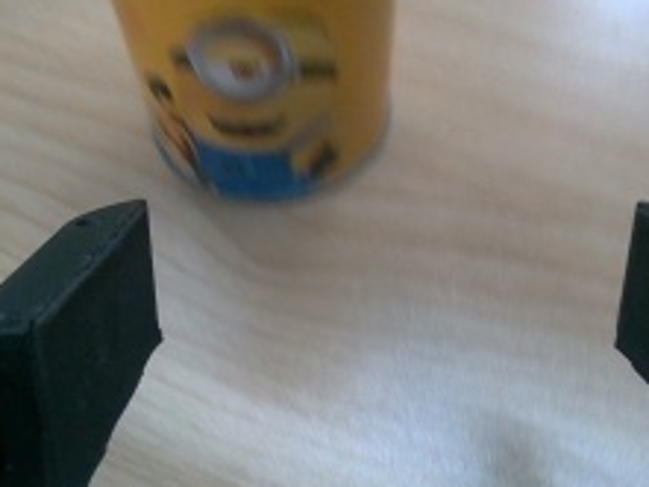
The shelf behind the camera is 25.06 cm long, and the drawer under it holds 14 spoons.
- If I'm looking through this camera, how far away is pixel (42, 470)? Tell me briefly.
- Depth: 2.6 inches.
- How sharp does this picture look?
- Quite blurry and low resolution
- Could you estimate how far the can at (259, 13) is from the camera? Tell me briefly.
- Estimated at 4.7 inches.
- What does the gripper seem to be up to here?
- It seems to be approaching a yellow can on a table, perhaps to grasp it.
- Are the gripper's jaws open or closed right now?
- Wide open
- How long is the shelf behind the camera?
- The shelf behind the camera is 25.06 cm long.
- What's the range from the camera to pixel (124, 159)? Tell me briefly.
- Around 7.0 inches.
